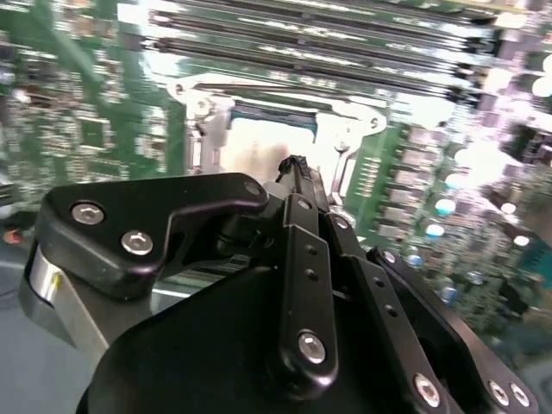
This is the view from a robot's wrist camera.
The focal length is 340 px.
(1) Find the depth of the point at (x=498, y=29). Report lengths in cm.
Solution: Depth: 13.8 cm.
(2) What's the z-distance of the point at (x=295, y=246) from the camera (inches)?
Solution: The point at (x=295, y=246) sits about 3.6 in away.
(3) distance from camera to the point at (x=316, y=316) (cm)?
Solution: Roughly 7.2 cm from the viewpoint.
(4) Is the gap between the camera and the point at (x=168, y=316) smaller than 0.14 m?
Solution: Yes.
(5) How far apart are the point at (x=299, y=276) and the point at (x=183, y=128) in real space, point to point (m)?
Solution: Around 0.119 m.
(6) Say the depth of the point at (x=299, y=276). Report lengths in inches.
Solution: I'd estimate 3.2 in.
